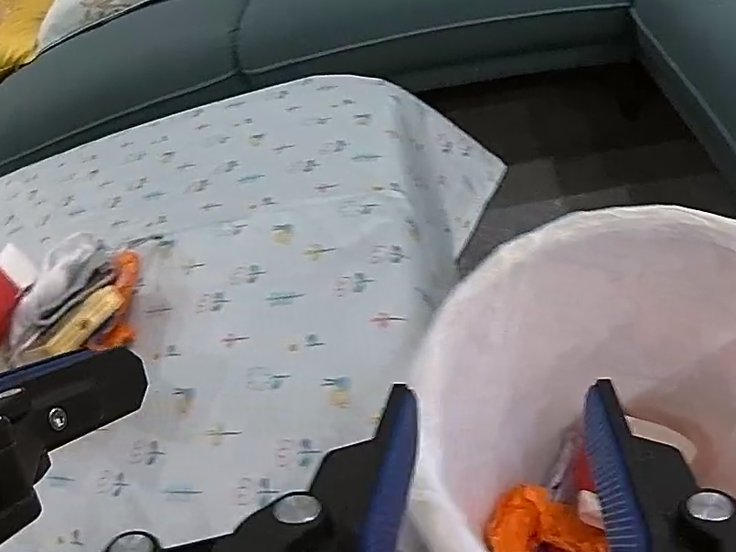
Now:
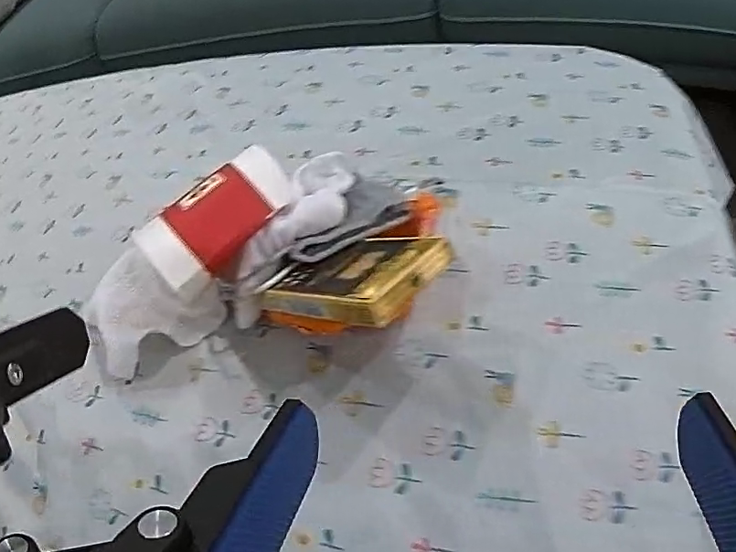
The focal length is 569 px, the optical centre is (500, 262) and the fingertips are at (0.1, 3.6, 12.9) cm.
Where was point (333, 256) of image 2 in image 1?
[61, 317]
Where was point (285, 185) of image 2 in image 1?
[31, 268]
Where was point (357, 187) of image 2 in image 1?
[91, 257]
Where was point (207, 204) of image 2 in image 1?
out of view
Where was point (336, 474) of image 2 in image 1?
[78, 487]
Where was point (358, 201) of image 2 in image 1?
[80, 269]
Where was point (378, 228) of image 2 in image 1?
[91, 288]
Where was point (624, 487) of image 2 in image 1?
[268, 474]
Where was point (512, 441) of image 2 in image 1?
[188, 444]
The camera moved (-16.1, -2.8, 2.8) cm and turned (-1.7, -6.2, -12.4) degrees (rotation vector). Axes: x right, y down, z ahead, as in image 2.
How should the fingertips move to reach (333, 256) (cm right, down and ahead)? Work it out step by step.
Same point in image 1: (61, 317)
Lens distortion: too large to triangulate
Depth by eye: about 28.0 cm
Right of the camera: about -8.5 cm
Down from the camera: about -0.3 cm
From the fingertips = (right, down, depth) - fingertips = (-8.5, -0.3, 28.0) - (0.1, 3.6, 12.9) = (-8.6, -3.9, 15.1) cm
Would the fingertips close on that exact spot? no
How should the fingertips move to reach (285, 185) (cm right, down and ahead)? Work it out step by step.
Same point in image 1: (31, 268)
Lens distortion: too large to triangulate
Depth by eye: about 28.4 cm
Right of the camera: about -11.4 cm
Down from the camera: about -4.1 cm
From the fingertips = (right, down, depth) - fingertips = (-11.4, -4.1, 28.4) - (0.1, 3.6, 12.9) = (-11.5, -7.7, 15.5) cm
Would the fingertips close on that exact spot? no
